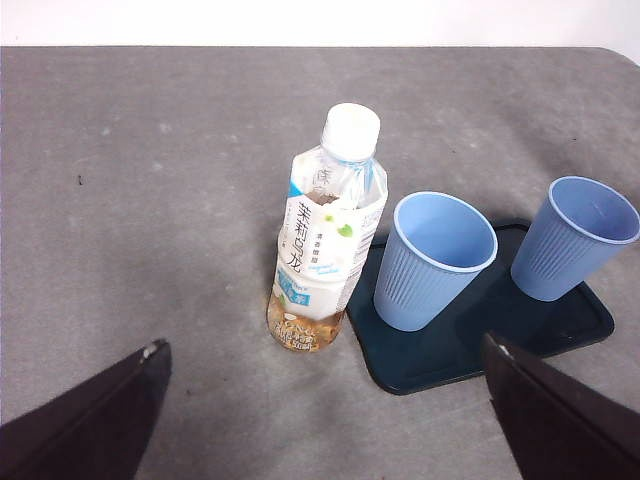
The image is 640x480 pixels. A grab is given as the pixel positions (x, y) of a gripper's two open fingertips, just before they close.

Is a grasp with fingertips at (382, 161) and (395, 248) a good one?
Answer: No

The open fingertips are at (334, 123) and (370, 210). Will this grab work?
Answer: Yes

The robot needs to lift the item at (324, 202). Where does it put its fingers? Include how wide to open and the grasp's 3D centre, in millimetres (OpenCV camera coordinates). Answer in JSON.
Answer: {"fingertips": [[284, 141], [409, 176]], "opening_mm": 77, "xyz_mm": [12, -48, 269]}

